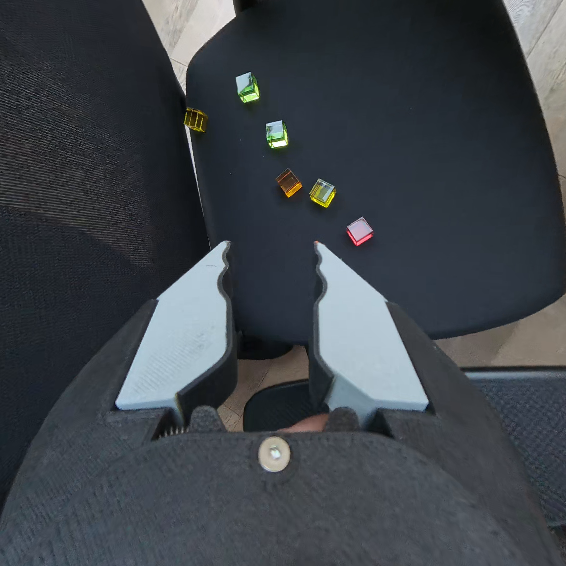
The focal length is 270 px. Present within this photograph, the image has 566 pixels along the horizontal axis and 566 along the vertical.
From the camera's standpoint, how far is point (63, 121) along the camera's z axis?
6.93 inches

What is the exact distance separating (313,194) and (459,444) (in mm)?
330

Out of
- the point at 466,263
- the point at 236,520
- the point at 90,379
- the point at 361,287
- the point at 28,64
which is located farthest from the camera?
the point at 466,263

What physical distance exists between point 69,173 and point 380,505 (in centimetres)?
23.6

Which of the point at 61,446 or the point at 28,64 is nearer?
the point at 61,446

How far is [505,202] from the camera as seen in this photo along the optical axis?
0.33 metres

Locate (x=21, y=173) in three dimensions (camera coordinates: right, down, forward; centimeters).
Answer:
(-15.5, -6.6, 15.0)

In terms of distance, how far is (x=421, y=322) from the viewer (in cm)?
33.7

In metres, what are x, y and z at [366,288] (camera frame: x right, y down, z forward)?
(0.031, 0.002, 0.102)

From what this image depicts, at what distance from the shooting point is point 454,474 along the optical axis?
0.05 meters

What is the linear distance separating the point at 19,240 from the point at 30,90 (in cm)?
10.2

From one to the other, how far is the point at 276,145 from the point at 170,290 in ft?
1.12

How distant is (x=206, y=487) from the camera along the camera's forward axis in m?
0.05

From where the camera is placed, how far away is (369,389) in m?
0.07

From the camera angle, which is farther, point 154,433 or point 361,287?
point 361,287

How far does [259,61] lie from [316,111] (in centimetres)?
11.4

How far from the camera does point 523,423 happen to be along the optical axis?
15.9 centimetres

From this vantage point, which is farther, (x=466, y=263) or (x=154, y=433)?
(x=466, y=263)

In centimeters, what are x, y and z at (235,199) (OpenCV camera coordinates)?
(-7.4, -13.0, 40.2)

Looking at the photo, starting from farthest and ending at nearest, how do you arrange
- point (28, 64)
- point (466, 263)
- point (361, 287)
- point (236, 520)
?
point (466, 263)
point (28, 64)
point (361, 287)
point (236, 520)

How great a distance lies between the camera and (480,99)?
1.075 ft

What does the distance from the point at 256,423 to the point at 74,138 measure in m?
0.24

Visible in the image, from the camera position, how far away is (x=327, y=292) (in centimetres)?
9.8
